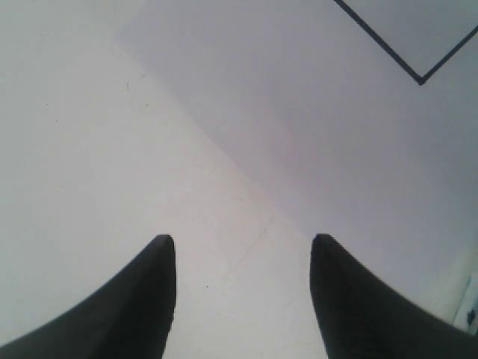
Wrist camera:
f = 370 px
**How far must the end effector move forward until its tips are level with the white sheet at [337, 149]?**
About 8.5 centimetres, forward only.

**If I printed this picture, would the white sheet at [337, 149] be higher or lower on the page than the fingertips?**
In the picture, the white sheet at [337, 149] appears higher than the fingertips.

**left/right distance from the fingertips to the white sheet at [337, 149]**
Approximately 5.1 centimetres right.

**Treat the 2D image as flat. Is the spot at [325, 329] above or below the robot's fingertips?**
The spot at [325, 329] appears below the robot's fingertips in the 2D image.

